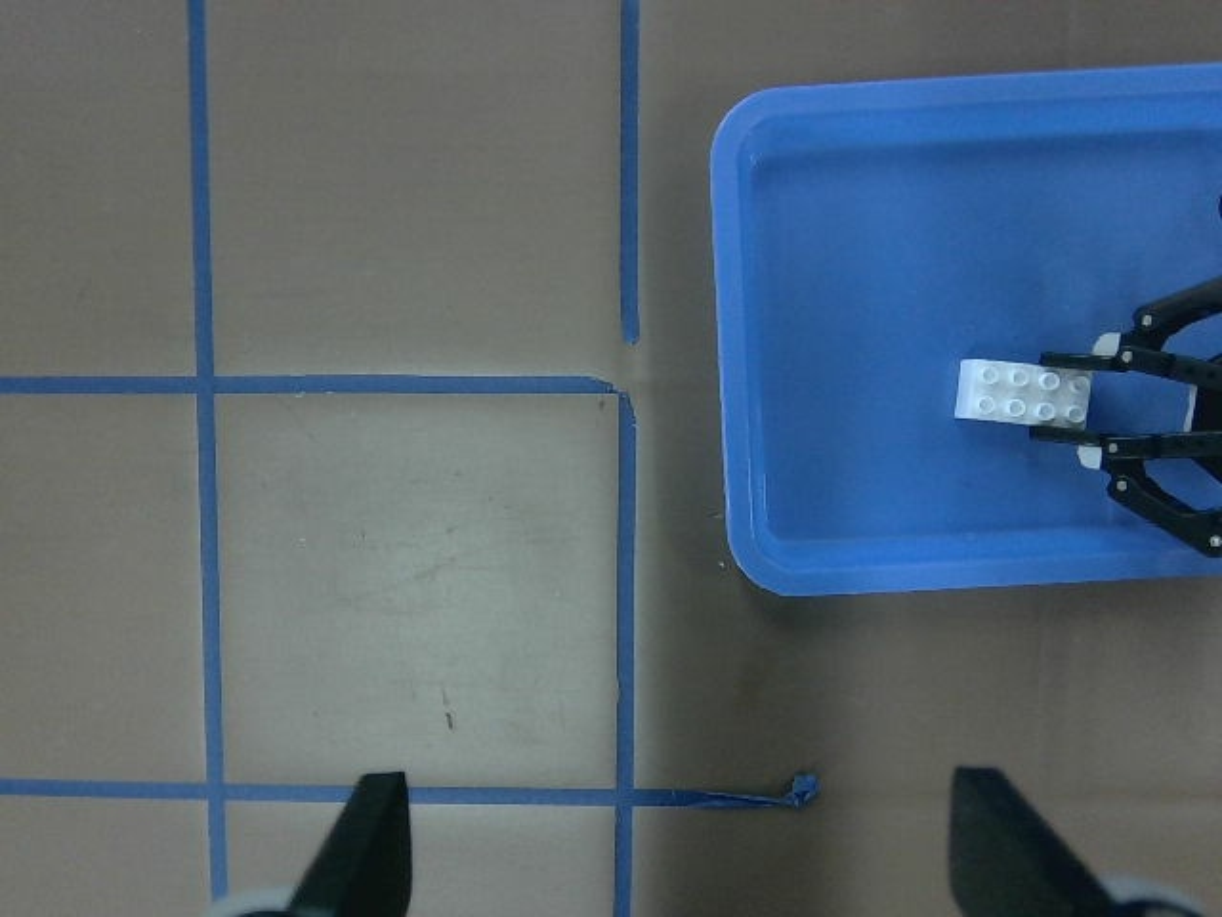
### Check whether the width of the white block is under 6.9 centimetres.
Yes.

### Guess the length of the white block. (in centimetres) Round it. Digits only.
7

